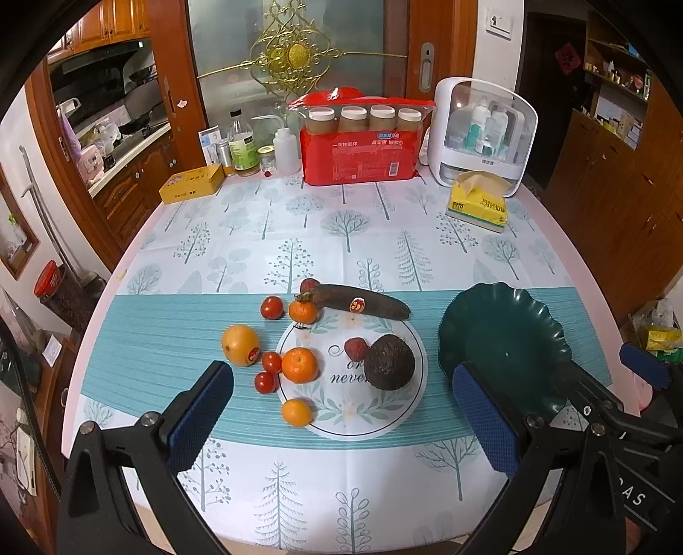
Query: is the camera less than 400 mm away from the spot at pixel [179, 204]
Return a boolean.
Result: false
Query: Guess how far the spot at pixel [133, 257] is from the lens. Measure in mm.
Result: approximately 479 mm
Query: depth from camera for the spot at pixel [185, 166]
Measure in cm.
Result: approximately 71.4 cm
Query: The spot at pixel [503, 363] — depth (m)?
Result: approximately 0.312 m
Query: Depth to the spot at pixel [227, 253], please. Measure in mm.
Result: approximately 467 mm
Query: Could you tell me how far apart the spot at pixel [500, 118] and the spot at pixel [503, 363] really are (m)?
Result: approximately 0.596 m
